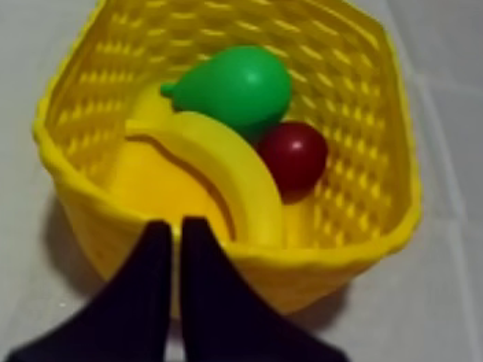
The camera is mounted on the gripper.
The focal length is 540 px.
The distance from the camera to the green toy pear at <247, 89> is 336 mm.
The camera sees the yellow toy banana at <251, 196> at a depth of 302 mm.
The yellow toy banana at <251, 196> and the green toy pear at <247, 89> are 71 mm apart.
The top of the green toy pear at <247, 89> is 57 mm above the tabletop.
